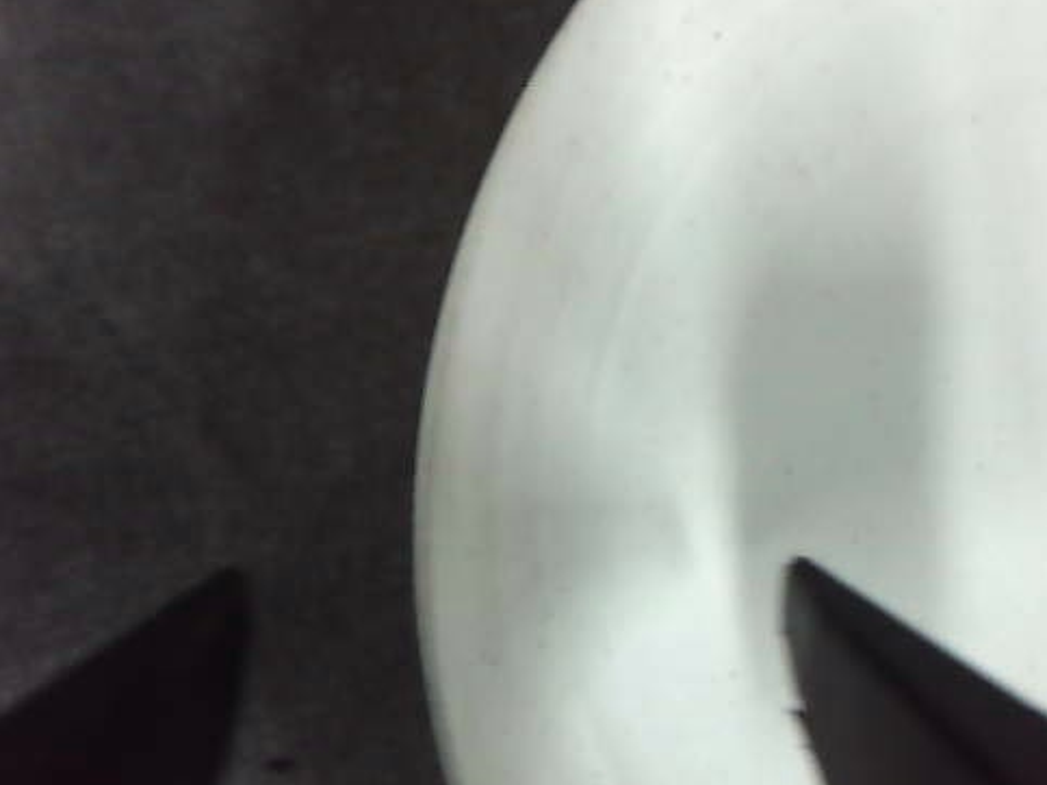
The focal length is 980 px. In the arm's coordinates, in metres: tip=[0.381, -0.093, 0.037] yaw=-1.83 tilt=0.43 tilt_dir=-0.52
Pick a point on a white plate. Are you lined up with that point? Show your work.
White plate: pixel (822, 278)
Spot straight below the gripper: (527, 591)
Error right in the image ≈ 0.043 m
Error up in the image ≈ 0.040 m
Image right, in the arm's axes = (cos(yaw), sin(yaw)) = (cos(-1.83), sin(-1.83)) = (-0.256, -0.967)
Image up, in the arm's axes = (-sin(yaw), cos(yaw)) = (0.967, -0.256)
Move = error right × image right + error up × image up = 0.043 × (-0.256, -0.967) + 0.040 × (0.967, -0.256) = (0.028, -0.052) m
Target = tip + move = (0.381, -0.093) + (0.028, -0.052) = (0.409, -0.145) m
Distance to move = √(0.028² + (-0.052)²) = 0.059 m
Lined up (within 0.02 m)? 0.059 ≥ 0.02, so no
